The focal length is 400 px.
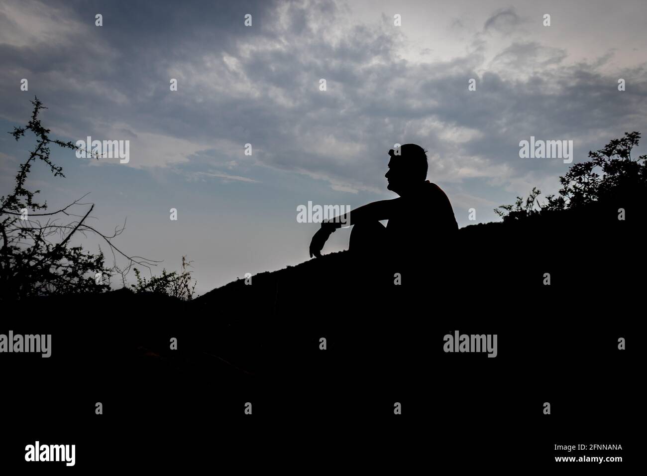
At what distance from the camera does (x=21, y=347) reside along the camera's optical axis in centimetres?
338

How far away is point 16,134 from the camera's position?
4828mm

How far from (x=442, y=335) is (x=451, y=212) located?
1.05 m

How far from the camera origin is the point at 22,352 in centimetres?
332

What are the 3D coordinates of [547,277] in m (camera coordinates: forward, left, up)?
(7.41, -4.20, -0.74)

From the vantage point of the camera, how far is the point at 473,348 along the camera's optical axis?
4.79 meters

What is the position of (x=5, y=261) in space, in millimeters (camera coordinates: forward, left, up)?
(4473, 3600, -267)

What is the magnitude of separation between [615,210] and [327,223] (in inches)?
340

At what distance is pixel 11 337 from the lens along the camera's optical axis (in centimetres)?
354

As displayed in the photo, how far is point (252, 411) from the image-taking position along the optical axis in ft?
9.77

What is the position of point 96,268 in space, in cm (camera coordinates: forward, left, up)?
(506, 291, -39)

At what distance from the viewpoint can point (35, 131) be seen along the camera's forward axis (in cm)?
495
